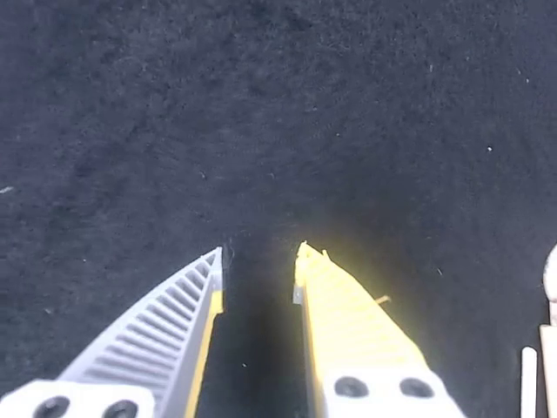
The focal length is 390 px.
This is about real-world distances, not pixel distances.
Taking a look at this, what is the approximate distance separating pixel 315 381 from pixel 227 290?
0.064 meters

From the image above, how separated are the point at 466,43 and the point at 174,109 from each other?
130 mm

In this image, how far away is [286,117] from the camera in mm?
149

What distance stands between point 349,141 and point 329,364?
0.096 meters

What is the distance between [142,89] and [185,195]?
3.9cm

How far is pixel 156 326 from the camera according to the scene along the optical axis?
0.096 metres

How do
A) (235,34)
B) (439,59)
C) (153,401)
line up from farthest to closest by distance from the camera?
(439,59)
(235,34)
(153,401)

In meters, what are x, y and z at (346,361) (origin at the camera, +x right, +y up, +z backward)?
(0.017, -0.033, -0.084)

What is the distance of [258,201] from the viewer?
14.6 cm

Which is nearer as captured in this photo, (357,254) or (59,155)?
(59,155)

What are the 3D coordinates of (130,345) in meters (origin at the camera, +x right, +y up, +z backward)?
(-0.031, -0.032, -0.090)

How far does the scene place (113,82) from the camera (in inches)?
5.18

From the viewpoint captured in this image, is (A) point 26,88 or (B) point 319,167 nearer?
(A) point 26,88

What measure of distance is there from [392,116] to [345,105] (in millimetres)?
21

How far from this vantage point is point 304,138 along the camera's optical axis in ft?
0.496

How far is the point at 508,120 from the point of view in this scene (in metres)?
0.181

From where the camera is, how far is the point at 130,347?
8.9 centimetres

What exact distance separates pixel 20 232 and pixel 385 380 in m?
0.113

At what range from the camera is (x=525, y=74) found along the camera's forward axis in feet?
0.604

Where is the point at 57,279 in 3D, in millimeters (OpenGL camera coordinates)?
(-67, -24, -127)

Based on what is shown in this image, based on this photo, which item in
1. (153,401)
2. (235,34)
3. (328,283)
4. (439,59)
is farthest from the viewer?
(439,59)

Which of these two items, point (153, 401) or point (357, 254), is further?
point (357, 254)

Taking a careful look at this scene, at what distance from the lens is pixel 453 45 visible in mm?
172
